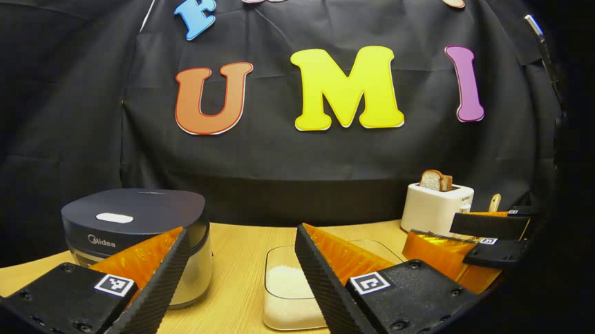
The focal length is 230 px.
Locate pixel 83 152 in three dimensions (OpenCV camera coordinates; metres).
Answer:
(-0.803, -0.024, 0.538)

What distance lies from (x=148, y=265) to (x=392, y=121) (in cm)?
65.2

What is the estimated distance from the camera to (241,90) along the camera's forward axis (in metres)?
0.679

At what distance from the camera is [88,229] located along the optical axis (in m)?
0.139

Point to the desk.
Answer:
(227,328)

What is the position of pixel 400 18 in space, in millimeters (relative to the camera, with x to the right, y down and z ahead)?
(401, -535, 530)

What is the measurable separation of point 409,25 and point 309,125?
0.542m

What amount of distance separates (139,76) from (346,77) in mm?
833

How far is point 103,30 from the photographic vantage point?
48.6 centimetres

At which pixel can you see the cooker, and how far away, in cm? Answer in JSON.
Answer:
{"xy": [136, 233], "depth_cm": 16.5}

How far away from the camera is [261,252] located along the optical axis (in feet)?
1.673

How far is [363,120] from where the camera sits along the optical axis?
2.004ft

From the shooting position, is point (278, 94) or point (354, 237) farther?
point (278, 94)

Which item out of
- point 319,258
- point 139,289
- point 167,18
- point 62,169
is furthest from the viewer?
point 167,18

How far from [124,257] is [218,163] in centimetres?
62.3

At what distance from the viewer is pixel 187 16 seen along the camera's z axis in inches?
26.68

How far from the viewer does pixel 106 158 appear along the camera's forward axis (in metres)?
0.635

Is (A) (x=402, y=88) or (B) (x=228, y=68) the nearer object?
(A) (x=402, y=88)

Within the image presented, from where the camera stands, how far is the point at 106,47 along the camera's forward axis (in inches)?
21.14
